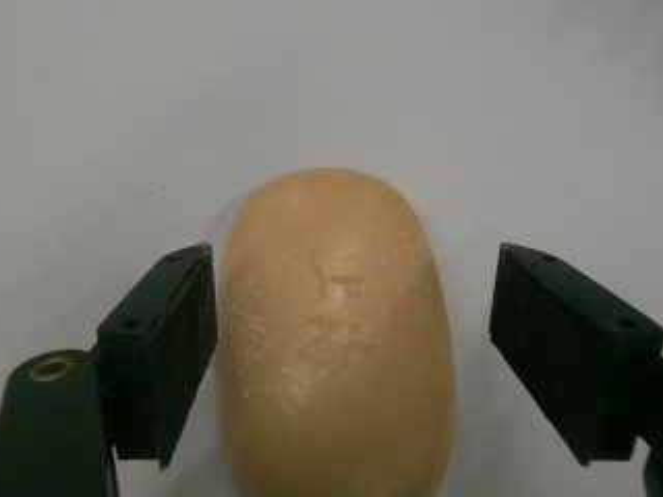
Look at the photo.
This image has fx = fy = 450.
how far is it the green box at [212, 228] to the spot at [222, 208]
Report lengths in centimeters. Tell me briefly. I can't see the green box here.
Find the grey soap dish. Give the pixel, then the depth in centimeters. I can't spot any grey soap dish.
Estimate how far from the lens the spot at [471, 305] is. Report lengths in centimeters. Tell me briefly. Roughly 13.3 cm.
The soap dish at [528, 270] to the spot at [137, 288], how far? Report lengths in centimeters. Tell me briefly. I can't tell, because I don't see any soap dish.
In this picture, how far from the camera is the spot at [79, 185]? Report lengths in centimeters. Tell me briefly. Maybe 14.2 cm.
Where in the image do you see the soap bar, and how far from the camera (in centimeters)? [336, 332], 10.1 cm
